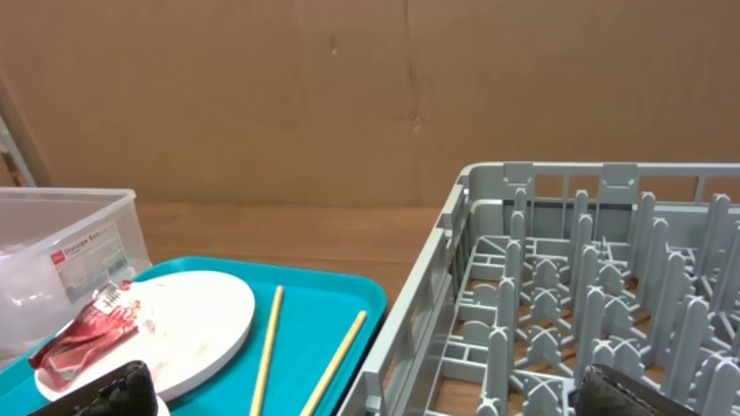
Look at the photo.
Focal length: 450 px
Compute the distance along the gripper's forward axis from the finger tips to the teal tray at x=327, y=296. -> 0.310 m.
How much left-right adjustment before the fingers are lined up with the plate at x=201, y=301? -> 0.169 m to the left.
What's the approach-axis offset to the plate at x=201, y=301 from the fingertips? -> 0.308 m.
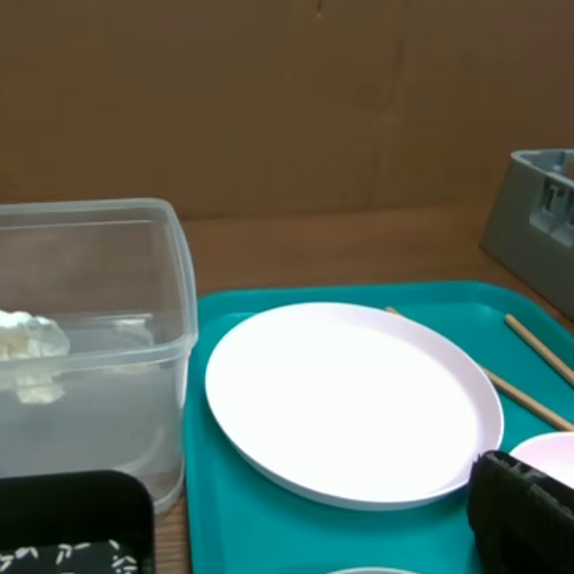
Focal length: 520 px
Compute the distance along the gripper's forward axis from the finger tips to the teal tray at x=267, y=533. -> 0.113 m.
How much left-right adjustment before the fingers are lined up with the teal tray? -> 0.022 m to the right.
